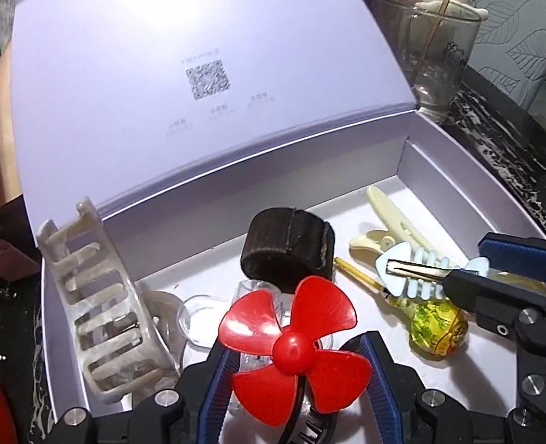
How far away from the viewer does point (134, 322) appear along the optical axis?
0.345 ft

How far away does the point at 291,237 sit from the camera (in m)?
0.137

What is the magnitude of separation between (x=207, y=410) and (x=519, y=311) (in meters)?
0.108

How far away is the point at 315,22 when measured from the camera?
6.27 inches

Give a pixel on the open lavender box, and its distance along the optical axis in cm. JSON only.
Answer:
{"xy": [454, 177], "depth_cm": 15.9}

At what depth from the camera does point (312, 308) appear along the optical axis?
0.351 ft

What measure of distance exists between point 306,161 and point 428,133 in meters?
0.075

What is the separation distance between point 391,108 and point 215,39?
104 millimetres

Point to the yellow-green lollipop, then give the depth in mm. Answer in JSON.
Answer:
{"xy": [436, 327], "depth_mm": 123}

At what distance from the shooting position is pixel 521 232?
12.2 centimetres

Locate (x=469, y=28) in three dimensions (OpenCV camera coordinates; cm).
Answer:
(13.5, -14.4, 16.6)

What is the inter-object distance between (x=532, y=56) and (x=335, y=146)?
1.724ft

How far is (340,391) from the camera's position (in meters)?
0.094

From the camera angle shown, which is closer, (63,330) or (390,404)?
(390,404)

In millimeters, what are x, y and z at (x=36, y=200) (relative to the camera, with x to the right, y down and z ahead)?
(-121, -14, 130)

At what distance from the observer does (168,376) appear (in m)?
0.105

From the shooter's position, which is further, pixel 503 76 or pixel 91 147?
pixel 503 76

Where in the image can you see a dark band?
(288,247)

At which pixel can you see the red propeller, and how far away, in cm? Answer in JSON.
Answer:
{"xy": [295, 348], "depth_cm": 9.8}

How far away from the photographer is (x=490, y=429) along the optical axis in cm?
5.5

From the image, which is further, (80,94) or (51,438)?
(80,94)
